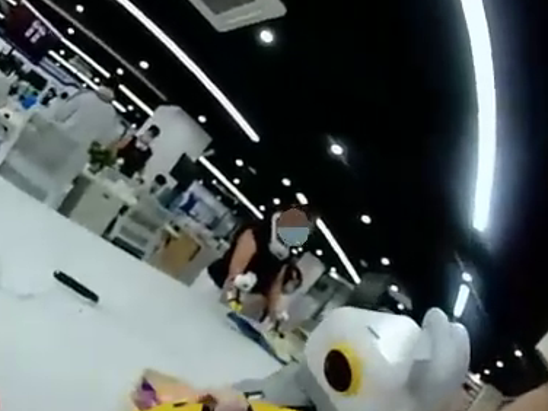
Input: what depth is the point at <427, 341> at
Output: 134 mm
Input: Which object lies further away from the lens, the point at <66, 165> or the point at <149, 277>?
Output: the point at <66, 165>
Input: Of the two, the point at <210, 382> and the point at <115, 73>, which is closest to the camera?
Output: the point at <210, 382>
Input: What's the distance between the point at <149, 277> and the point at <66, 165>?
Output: 1072 mm
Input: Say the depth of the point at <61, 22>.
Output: 4244 mm
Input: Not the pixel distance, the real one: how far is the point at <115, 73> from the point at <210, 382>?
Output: 6254 mm
